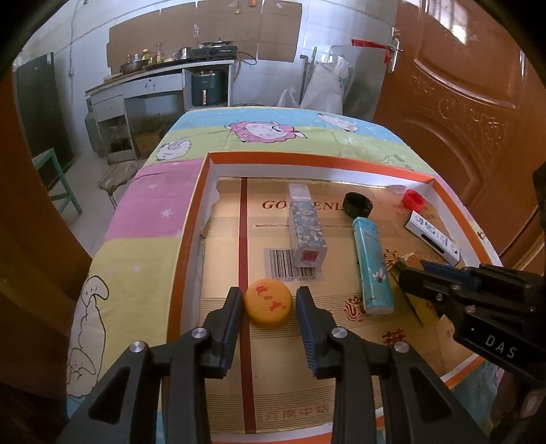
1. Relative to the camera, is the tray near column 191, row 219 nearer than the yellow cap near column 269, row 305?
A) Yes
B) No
B)
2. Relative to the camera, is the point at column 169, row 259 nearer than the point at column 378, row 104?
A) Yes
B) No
A)
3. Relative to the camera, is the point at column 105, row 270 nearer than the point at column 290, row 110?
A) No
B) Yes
B)
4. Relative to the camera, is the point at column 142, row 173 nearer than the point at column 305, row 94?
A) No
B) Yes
B)
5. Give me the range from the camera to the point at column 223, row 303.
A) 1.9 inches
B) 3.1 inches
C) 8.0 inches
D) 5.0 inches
D)
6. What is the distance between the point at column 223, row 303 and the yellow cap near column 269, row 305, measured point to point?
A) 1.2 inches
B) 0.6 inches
A)
